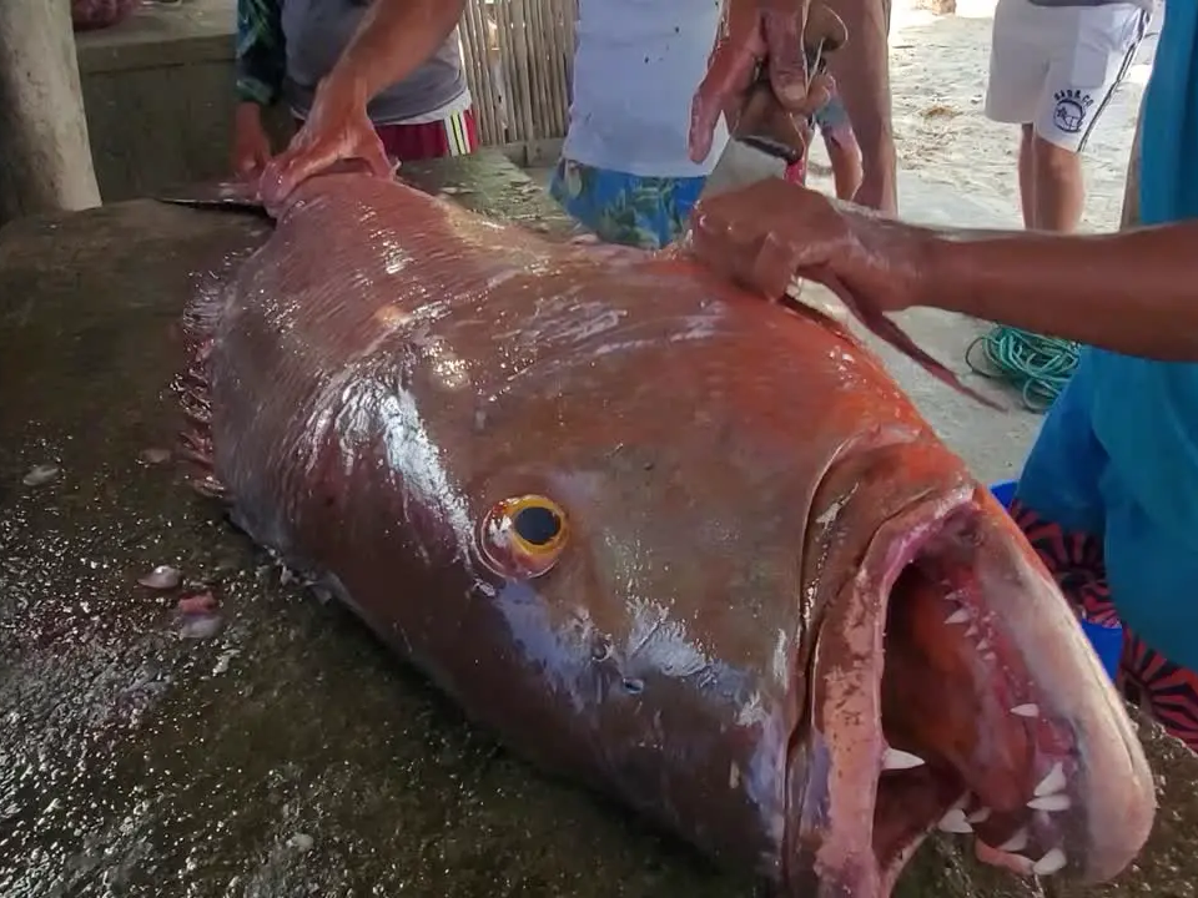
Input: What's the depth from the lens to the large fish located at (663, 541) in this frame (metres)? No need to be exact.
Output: 0.9
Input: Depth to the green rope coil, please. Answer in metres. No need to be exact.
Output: 2.9
